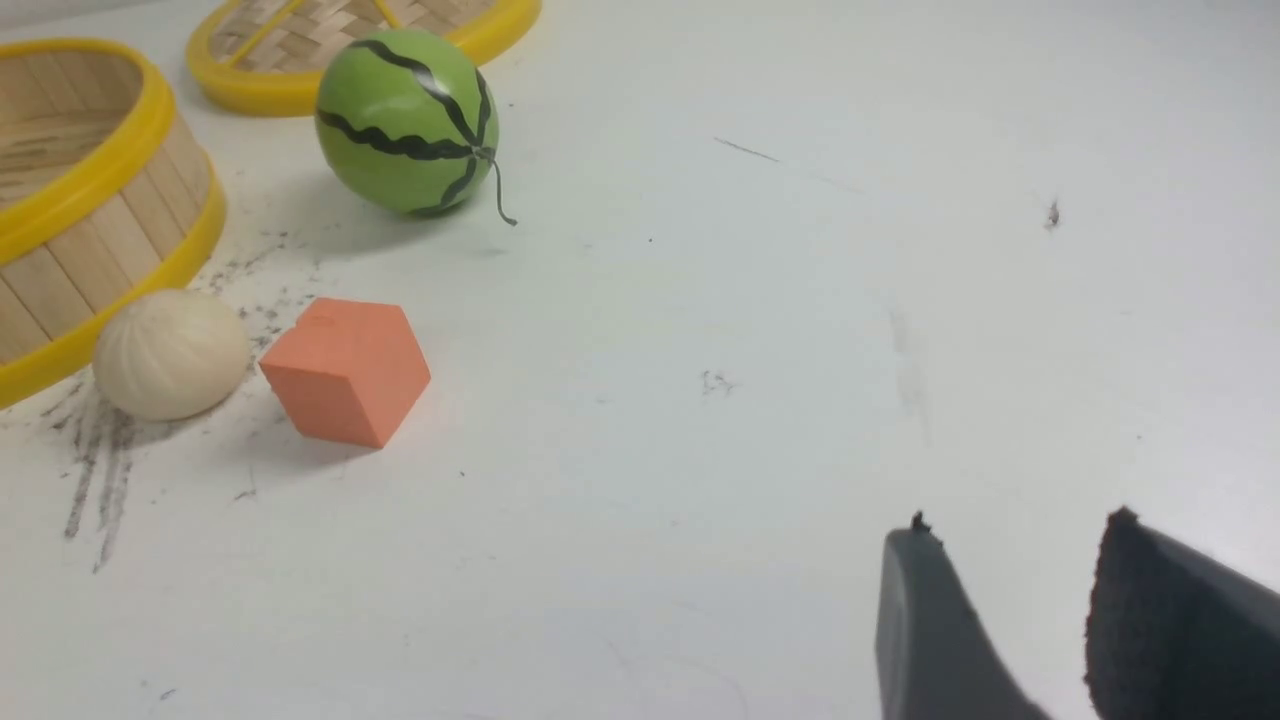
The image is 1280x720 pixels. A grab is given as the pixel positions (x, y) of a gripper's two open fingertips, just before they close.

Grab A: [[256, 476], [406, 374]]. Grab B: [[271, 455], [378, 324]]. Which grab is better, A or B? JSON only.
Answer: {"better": "B", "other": "finger_hits_object"}

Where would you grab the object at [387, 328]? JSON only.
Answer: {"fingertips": [[270, 428], [439, 344]]}

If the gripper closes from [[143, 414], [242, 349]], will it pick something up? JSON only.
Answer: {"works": false, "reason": "too_narrow"}

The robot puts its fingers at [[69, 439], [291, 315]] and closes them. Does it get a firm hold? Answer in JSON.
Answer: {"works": true}

